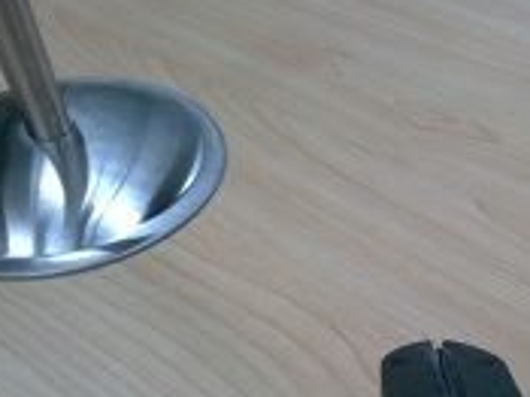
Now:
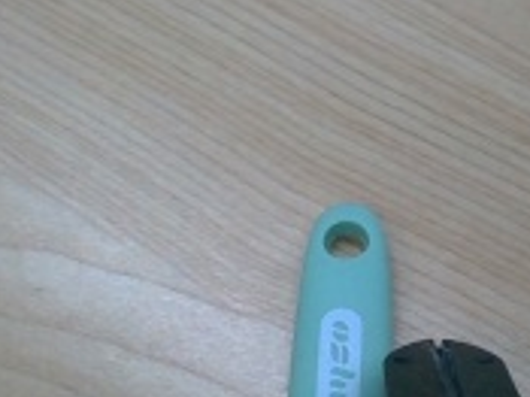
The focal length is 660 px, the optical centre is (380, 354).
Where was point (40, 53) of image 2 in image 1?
[402, 295]
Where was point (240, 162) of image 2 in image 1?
[520, 359]
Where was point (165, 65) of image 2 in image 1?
[471, 307]
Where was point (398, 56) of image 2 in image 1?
out of view
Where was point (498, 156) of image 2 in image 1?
out of view
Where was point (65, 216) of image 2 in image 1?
hidden
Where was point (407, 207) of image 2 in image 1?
out of view
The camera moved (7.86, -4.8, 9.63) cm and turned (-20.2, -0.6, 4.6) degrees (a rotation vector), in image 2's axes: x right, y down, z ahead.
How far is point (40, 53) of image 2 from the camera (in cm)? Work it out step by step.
In image 1: (402, 295)
Lens distortion: small
Without the rotation = (402, 295) rotated by (20.2, 0.6, -4.6) degrees = (396, 40)
Disparity in x = 396 - 40 = 356 px
Pixels from centre = 396 - 380 = 16 px
Depth = (focal length * move right - pixels from centre * move ahead) / disparity = (660 * 7.86 - 16 * 9.63) / 356 = (5187.6 - 154.08) / 356 = 5033.52 / 356 = 14.1 cm
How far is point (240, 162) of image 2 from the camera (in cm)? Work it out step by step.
In image 1: (520, 359)
Lens distortion: small
Without the rotation = (520, 359) rotated by (20.2, 0.6, -4.6) degrees = (527, 104)
Disparity in x = 527 - 240 = 287 px
Pixels from centre = 527 - 380 = 147 px
Depth = (focal length * move right - pixels from centre * move ahead) / disparity = (660 * 7.86 - 147 * 9.63) / 287 = (5187.6 - 1415.61) / 287 = 3771.99 / 287 = 13.1 cm
